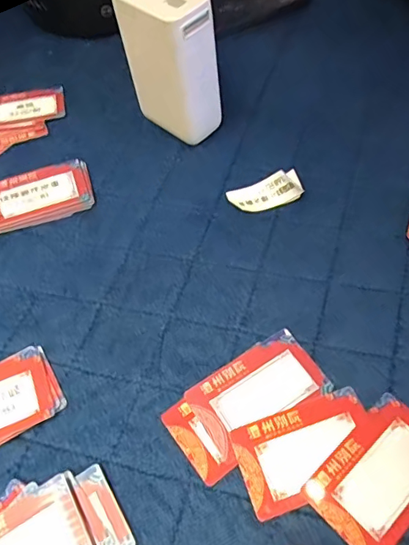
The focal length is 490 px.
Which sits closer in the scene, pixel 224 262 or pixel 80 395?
pixel 80 395

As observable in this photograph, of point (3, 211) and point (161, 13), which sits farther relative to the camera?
point (3, 211)

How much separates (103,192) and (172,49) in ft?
0.44

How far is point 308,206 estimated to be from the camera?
1.339 ft

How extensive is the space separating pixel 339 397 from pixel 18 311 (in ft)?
0.80

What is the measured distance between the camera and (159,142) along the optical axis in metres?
0.47

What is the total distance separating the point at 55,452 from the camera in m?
0.32

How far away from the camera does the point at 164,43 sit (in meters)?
0.37

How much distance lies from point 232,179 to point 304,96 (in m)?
0.14

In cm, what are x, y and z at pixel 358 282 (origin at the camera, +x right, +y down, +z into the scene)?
(11.5, 0.7, 36.2)

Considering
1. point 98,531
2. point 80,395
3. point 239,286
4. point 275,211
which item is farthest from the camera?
point 275,211

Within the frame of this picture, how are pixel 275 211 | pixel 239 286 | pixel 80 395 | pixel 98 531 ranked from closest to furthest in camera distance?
pixel 98 531, pixel 80 395, pixel 239 286, pixel 275 211

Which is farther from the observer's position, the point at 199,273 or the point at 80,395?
the point at 199,273

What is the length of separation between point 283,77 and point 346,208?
0.18m

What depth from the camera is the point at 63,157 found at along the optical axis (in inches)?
18.30

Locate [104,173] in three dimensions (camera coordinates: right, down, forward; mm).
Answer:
(-92, -91, 447)

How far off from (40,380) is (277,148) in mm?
284

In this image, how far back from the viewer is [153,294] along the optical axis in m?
0.37

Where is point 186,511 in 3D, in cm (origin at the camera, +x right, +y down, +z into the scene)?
(-1.1, 13.9, 28.8)

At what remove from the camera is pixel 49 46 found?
57.0cm

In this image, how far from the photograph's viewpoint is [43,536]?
0.28 m

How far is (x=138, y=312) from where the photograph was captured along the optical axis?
1.203ft

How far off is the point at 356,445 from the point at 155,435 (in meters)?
0.12
